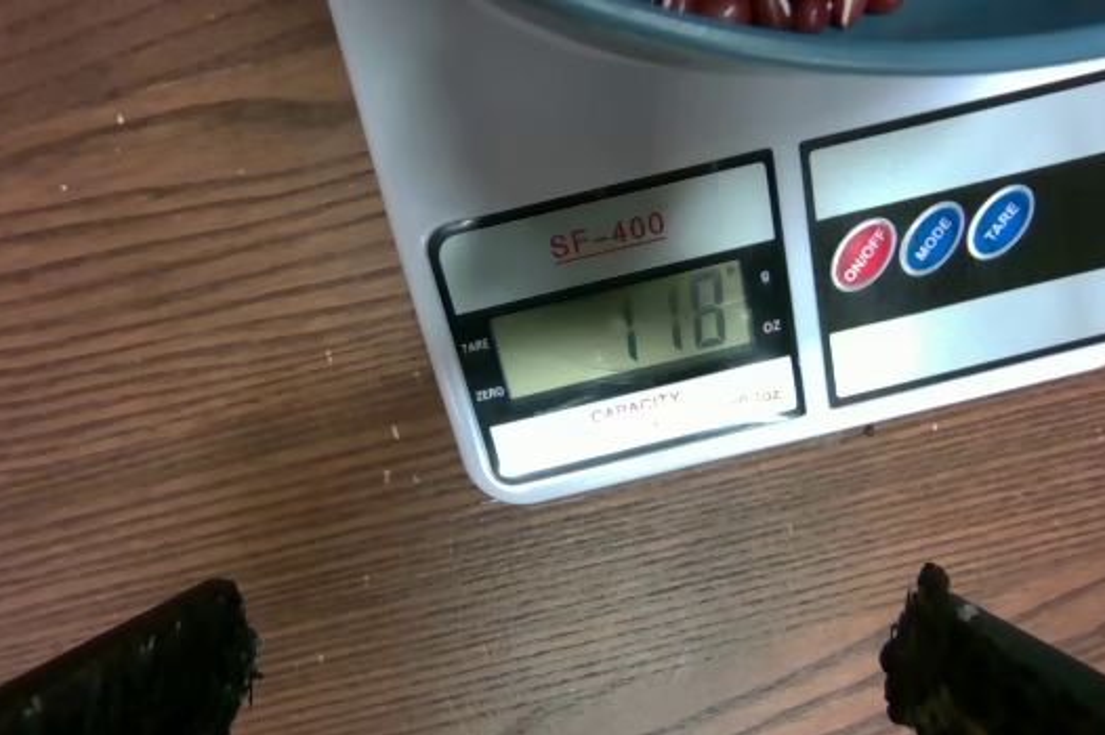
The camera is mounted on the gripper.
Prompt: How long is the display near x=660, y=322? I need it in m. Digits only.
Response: 0.051

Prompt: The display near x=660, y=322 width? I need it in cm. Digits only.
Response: 1.7

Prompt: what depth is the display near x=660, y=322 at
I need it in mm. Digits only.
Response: 139

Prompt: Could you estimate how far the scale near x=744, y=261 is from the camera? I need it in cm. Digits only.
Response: 13.7

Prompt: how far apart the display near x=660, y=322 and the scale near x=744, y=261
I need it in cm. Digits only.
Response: 2.1

